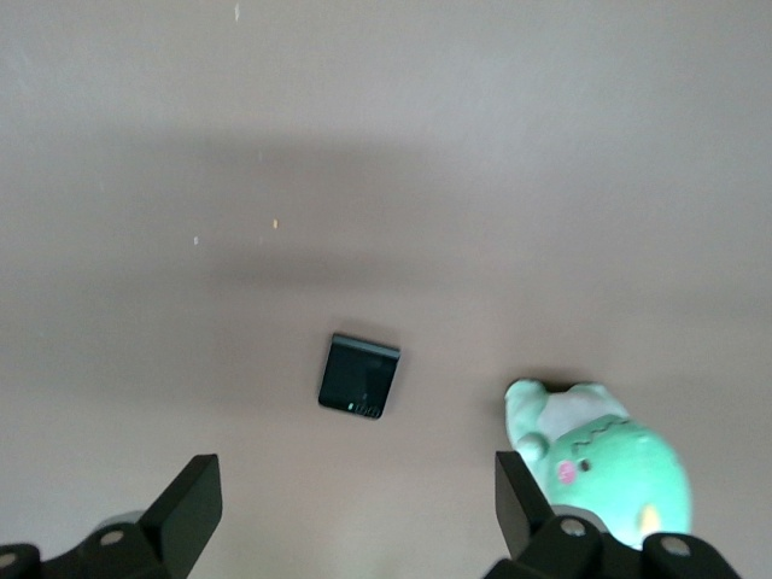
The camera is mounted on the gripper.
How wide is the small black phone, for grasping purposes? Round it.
roughly 3 in
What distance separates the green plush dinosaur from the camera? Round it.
roughly 13 in
